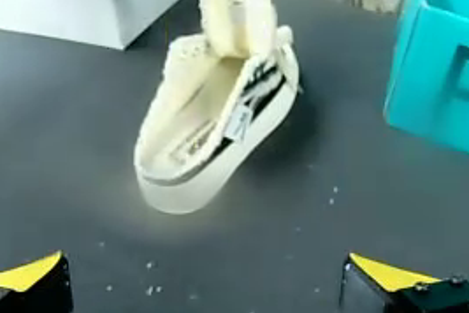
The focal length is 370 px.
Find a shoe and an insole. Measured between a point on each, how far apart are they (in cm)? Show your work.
Shoe: pixel (252, 88), depth ≈ 34.4 cm
Insole: pixel (185, 132), depth ≈ 37.2 cm
Offset in the image plane ≈ 7.6 cm
Depth offset = 37.2 − 34.4 = 2.8 cm
Total distance = √(offset in the image plane² + depth offset²) = √(7.6² + 2.8²) = 8.1 cm
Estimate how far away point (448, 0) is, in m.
0.48
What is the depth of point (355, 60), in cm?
48.8
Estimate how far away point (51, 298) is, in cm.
9.3
